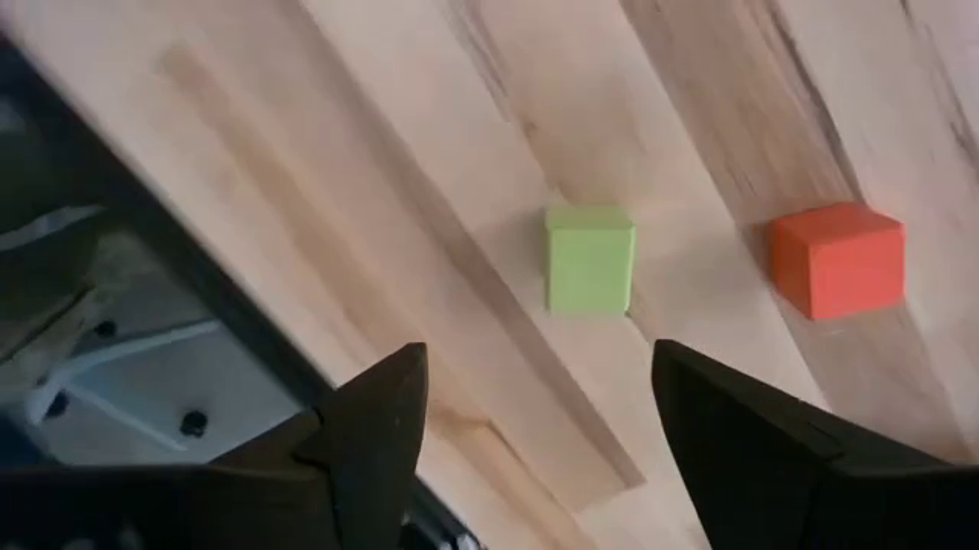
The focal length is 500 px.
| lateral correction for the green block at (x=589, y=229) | Right. |
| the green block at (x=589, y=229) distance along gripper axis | 6cm. |
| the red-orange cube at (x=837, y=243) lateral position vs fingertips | Right 10cm. |
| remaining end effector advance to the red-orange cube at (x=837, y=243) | 6cm. |
